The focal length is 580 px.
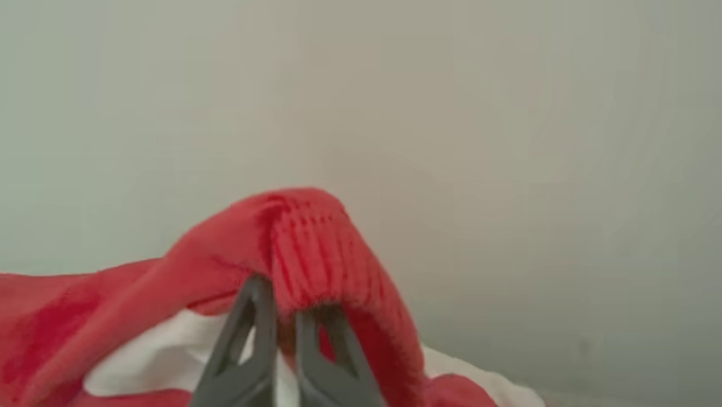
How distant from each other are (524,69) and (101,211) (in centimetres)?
42.5

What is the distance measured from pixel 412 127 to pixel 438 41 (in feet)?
0.18

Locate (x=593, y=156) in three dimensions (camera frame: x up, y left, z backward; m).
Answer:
(0.023, -0.117, -0.304)

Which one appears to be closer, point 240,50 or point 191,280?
point 191,280

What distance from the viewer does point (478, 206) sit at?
350 mm

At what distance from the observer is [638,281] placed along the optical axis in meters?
0.33

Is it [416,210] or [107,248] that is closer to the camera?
[416,210]

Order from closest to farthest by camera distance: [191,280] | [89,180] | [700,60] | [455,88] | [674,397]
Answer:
[191,280] → [700,60] → [455,88] → [674,397] → [89,180]

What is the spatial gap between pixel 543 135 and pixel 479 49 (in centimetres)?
5.6

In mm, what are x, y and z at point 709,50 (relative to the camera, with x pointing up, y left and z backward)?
(64, -146, -256)

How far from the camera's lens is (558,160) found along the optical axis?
1.028ft

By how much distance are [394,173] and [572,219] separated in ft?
0.35

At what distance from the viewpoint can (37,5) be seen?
0.42 metres

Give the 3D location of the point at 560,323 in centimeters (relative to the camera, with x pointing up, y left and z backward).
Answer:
(-7.6, -12.5, -37.1)

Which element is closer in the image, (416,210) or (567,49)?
(567,49)

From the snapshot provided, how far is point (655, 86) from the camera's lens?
0.27 metres

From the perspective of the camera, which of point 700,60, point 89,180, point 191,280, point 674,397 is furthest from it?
point 89,180

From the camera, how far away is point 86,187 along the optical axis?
0.53 m

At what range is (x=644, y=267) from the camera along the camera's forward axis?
325mm

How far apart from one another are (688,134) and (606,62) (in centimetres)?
5.1

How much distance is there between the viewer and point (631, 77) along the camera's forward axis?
0.903 ft

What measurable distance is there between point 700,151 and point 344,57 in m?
0.18

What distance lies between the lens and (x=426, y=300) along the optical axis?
41.0 cm
